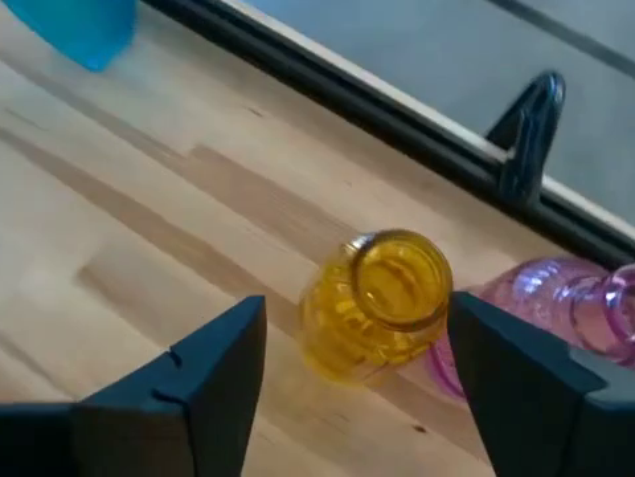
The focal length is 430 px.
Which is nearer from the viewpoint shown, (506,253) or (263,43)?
(506,253)

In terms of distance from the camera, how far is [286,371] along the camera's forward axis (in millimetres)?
239

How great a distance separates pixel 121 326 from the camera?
239 millimetres

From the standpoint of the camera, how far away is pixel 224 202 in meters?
0.270

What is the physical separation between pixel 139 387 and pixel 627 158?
177.0 cm

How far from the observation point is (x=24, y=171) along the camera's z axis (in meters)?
0.265

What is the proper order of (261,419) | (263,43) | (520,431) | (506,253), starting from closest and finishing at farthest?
(520,431) < (261,419) < (506,253) < (263,43)

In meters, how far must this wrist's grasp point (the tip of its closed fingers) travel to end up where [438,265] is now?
0.057

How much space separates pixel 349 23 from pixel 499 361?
1636 mm

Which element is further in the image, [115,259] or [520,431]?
[115,259]

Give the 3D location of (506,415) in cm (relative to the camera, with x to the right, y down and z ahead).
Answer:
(3.5, 3.2, 7.9)

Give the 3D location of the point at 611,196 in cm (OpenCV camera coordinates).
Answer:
(94.8, -13.4, 138.3)

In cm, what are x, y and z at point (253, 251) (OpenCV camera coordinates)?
(-3.9, 0.8, 26.1)

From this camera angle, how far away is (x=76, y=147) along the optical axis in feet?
0.897

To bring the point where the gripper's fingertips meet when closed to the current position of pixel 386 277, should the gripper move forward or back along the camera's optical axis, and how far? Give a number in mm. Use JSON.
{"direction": "forward", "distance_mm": 46}

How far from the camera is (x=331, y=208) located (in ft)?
0.902

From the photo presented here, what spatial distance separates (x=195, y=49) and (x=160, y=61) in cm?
2.6

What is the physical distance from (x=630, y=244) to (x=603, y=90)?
63.11 inches

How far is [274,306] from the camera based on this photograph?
0.251 meters

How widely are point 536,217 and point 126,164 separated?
261mm

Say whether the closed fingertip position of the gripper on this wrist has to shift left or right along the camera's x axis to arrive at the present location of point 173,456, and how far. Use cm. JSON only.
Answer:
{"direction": "left", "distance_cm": 2.9}

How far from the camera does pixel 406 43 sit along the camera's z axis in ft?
4.943

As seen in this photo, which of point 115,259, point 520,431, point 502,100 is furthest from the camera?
point 502,100

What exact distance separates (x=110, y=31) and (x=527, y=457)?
314 millimetres

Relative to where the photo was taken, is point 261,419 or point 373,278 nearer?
point 373,278

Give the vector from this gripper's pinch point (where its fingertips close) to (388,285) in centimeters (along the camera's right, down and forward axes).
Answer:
(1.5, -0.2, 4.5)

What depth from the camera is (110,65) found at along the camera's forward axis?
296mm
